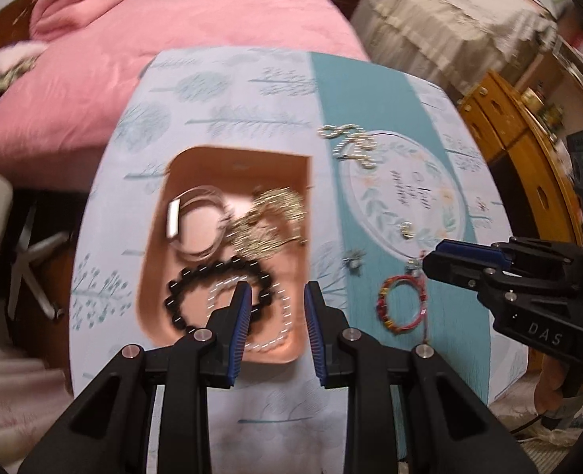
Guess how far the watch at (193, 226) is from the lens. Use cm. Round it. 23cm
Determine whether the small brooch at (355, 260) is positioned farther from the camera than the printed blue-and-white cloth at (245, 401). yes
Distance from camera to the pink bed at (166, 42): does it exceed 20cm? yes
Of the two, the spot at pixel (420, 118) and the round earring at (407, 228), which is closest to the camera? the round earring at (407, 228)
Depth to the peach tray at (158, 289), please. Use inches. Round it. 8in
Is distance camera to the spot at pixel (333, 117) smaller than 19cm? no
